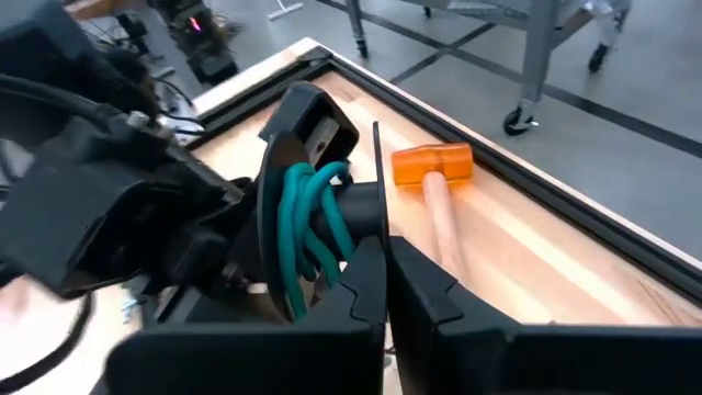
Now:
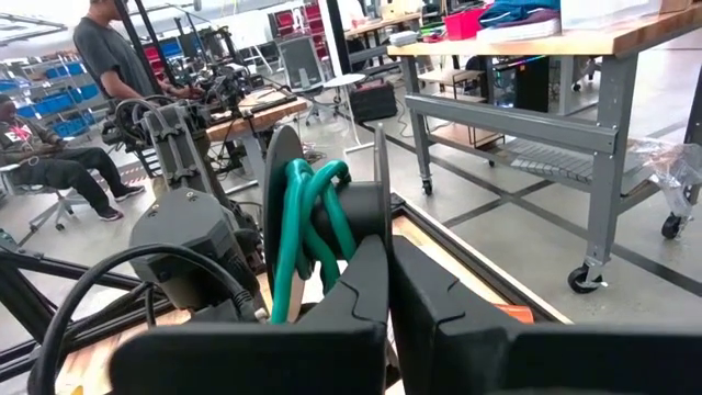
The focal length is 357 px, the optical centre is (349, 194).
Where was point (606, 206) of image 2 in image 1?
[540, 44]
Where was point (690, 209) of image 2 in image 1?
[617, 37]
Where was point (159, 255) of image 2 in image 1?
moved
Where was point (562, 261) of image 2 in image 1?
[497, 107]
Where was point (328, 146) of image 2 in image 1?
[249, 14]
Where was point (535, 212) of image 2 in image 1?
[472, 61]
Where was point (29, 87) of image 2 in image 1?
out of view
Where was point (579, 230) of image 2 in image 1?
[514, 75]
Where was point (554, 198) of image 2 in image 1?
[490, 45]
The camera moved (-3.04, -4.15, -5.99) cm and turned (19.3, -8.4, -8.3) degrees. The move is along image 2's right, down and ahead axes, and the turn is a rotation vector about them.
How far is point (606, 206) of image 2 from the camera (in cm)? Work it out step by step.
In image 1: (540, 44)
Lens distortion: small
With the camera's turn undone = (540, 44) rotated by (-19.3, 8.4, 8.3) degrees = (609, 197)
Shift in y = 197 − 206 = -9 px, too small to triangulate
Depth ≈ 125.7 cm
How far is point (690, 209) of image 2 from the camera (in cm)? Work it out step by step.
In image 1: (617, 37)
Lens distortion: small
With the camera's turn undone = (617, 37) rotated by (-19.3, 8.4, 8.3) degrees = (698, 200)
Shift in y = 200 − 209 = -9 px, too small to triangulate
Depth ≈ 140.4 cm
